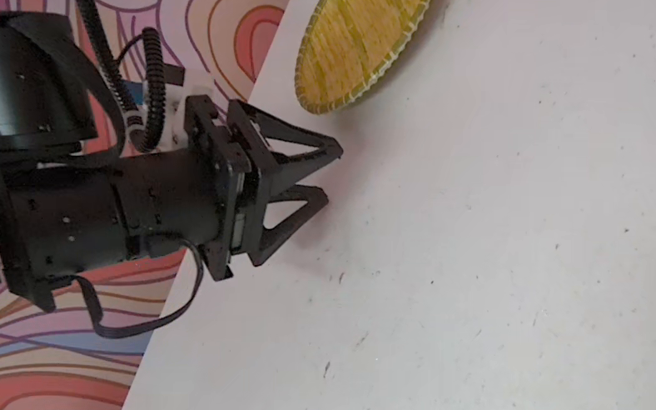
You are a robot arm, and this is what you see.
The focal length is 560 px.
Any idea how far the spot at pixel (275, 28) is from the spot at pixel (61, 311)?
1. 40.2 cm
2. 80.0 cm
1
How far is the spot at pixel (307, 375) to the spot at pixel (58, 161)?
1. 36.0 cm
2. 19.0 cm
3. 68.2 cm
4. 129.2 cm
2
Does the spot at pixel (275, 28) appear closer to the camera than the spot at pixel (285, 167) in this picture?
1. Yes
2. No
2
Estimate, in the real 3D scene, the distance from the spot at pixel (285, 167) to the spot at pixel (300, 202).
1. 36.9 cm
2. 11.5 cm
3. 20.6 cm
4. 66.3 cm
2
